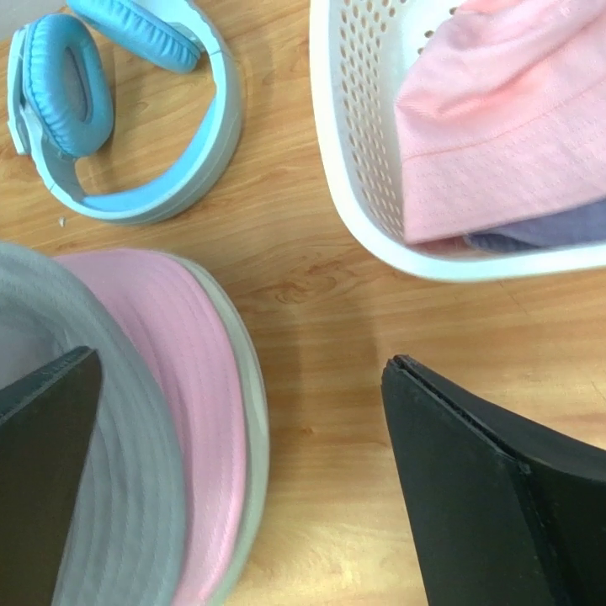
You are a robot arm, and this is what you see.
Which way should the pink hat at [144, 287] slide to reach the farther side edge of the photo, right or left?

right

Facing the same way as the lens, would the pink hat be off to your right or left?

left

